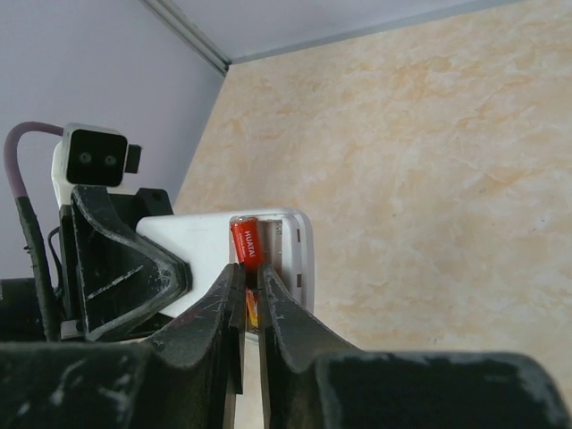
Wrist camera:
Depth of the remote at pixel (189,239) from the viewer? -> 7.2 in
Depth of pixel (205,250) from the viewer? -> 6.9 in
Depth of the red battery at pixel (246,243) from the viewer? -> 5.8 in
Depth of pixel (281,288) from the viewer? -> 4.5 in
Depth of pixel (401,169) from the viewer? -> 20.2 in
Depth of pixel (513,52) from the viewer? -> 19.3 in
